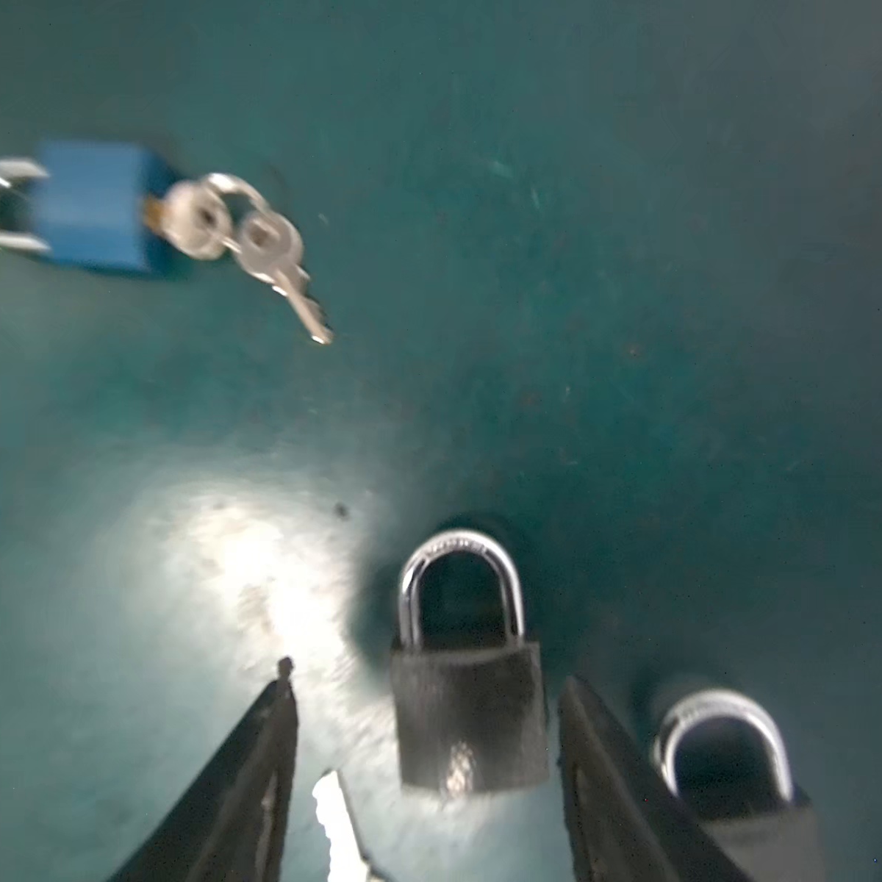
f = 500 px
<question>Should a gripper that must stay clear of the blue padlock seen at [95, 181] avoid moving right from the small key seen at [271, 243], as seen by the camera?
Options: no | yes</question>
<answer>no</answer>
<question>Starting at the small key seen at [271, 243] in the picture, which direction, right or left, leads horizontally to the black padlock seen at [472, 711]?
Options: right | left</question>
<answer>right</answer>
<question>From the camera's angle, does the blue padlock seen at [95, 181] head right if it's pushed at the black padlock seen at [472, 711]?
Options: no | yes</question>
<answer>yes</answer>
